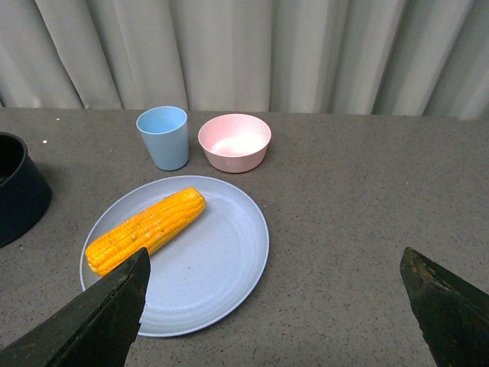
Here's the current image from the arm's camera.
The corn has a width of 4.9 cm.
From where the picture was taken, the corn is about 36.0 cm away.
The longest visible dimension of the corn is 15.4 cm.
